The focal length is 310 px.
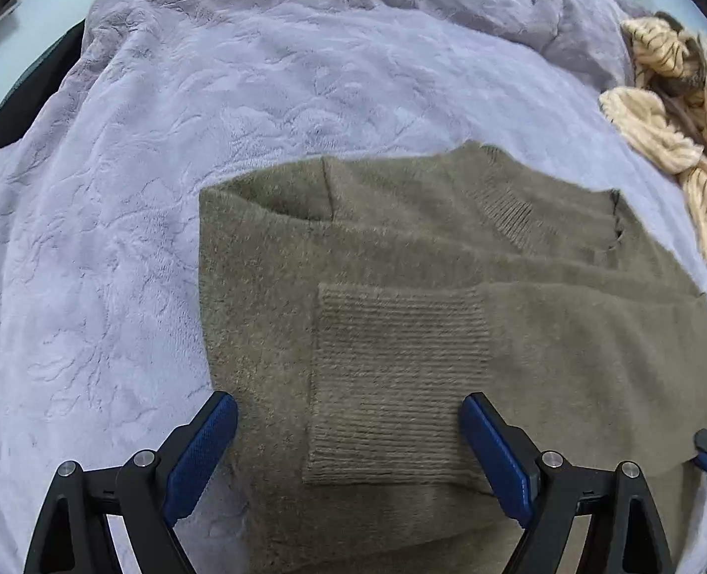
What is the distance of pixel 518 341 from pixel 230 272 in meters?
0.133

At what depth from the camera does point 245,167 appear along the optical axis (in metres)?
0.152

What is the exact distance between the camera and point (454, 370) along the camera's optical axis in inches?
4.78

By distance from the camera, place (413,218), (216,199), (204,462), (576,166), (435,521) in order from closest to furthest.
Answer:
(204,462)
(435,521)
(216,199)
(413,218)
(576,166)

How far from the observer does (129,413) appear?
0.346 feet

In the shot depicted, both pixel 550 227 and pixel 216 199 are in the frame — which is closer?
pixel 216 199

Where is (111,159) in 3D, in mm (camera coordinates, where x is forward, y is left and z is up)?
(145, 161, 90)

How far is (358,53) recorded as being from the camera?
206 mm

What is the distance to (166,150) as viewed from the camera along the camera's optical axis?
0.152 metres

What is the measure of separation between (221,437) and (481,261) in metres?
0.136

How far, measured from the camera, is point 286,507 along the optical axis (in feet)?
0.304

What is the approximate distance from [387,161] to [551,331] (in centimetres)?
12.4

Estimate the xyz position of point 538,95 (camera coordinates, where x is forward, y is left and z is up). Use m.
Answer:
(0.227, -0.190, 0.200)

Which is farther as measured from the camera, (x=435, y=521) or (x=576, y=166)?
(x=576, y=166)

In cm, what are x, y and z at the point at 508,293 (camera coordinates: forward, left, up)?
(13.5, -7.5, -0.2)

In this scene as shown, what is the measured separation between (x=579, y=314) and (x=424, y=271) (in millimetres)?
90

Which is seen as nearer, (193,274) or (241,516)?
(241,516)

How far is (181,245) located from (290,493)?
0.404 feet

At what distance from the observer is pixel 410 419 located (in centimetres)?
11.2

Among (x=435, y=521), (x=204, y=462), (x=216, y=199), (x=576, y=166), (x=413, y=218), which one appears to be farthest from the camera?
(x=576, y=166)

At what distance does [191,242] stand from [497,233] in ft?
0.516

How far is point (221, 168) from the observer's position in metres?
0.150

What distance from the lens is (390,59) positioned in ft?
0.678
